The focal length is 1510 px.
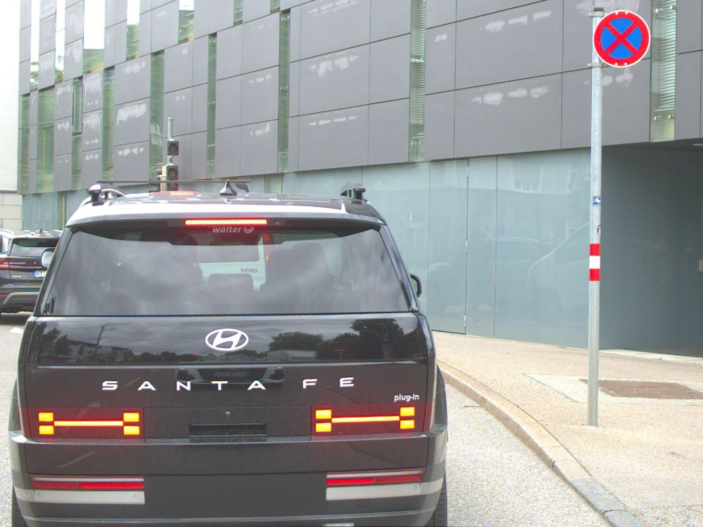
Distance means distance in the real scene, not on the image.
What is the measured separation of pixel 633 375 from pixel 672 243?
5150 millimetres

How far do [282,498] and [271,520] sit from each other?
9 cm

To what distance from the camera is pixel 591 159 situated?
20963 mm

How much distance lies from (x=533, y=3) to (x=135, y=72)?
756 inches

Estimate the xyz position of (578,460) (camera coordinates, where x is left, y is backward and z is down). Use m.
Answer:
(-1.48, -9.86, 1.28)

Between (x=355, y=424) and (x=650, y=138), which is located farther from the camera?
(x=650, y=138)

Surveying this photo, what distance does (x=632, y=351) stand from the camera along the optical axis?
20.7m

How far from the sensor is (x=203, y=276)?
307 inches

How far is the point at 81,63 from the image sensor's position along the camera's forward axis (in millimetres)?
44173

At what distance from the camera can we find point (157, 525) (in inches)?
227

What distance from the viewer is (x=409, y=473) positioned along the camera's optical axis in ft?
19.5

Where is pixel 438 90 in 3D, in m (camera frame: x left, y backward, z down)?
(-1.42, -24.68, -2.82)

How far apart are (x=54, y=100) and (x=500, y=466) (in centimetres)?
3896

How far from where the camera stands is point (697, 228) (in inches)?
837

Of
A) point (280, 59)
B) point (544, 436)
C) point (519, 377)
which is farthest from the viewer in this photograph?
point (280, 59)

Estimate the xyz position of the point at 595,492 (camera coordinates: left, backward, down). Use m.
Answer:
(-1.43, -8.82, 1.33)

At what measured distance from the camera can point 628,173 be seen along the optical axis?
68.0ft

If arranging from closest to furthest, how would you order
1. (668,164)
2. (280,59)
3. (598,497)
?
(598,497)
(668,164)
(280,59)

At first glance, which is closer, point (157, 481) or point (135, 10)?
point (157, 481)

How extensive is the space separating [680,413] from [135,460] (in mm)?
7570

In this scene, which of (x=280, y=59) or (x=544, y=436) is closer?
(x=544, y=436)

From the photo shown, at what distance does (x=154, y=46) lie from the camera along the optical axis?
3783 cm

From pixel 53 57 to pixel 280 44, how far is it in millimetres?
18165
